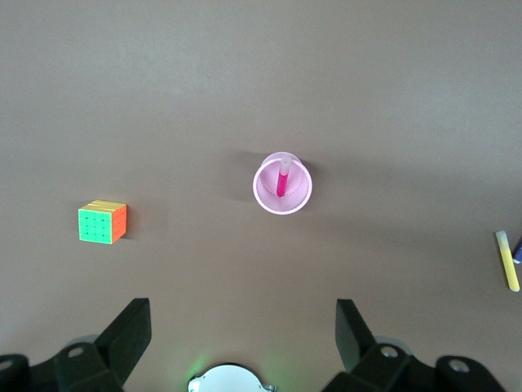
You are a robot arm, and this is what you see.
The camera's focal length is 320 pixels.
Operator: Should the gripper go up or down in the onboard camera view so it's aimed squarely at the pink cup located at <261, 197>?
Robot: up
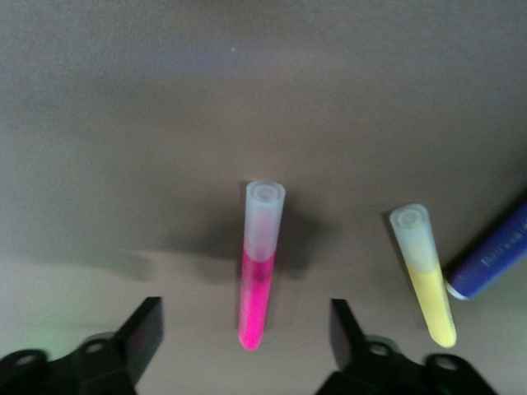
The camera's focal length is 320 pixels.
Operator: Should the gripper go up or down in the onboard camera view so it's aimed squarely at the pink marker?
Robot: up
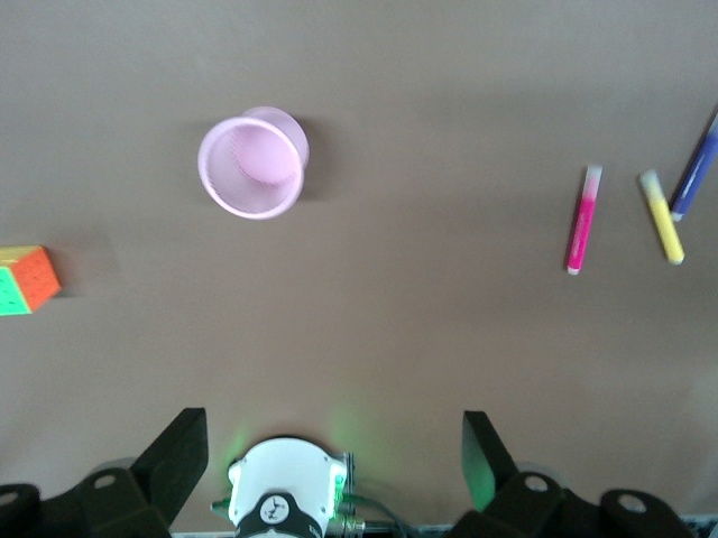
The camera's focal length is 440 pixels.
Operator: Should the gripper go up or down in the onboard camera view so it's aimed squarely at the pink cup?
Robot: up
